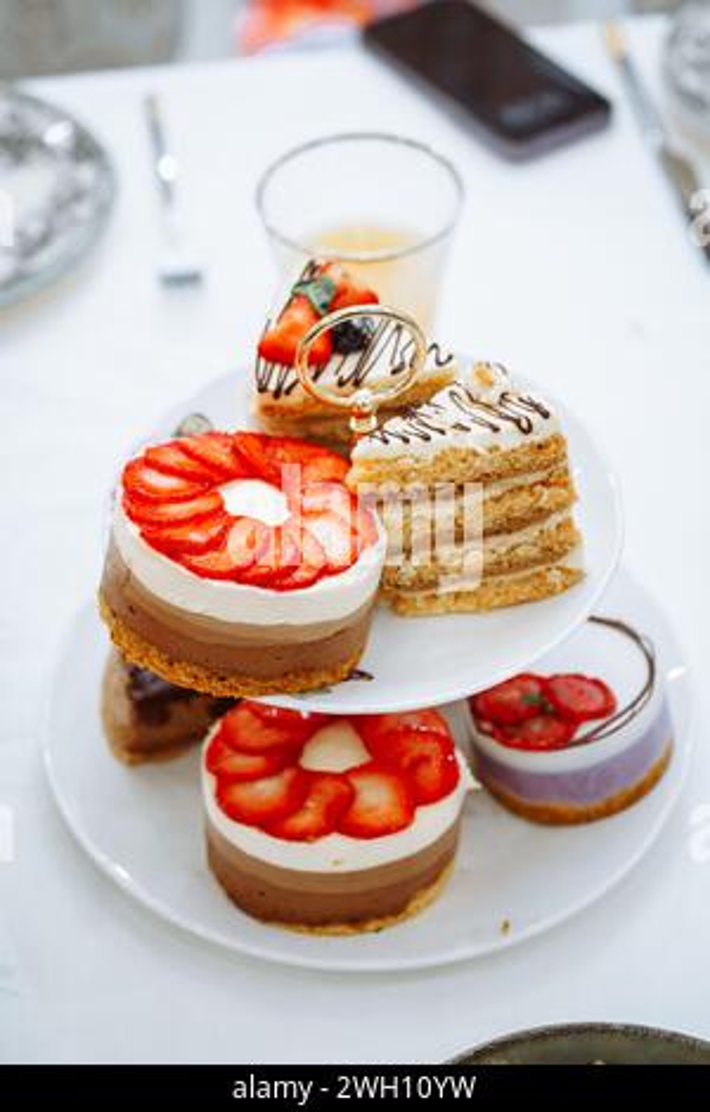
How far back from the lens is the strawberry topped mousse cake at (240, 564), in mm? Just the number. 722
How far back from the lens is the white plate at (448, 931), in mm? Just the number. 799
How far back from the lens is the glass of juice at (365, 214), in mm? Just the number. 999
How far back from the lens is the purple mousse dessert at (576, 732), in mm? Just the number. 818
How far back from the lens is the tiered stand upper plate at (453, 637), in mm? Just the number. 763
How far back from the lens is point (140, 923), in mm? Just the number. 805
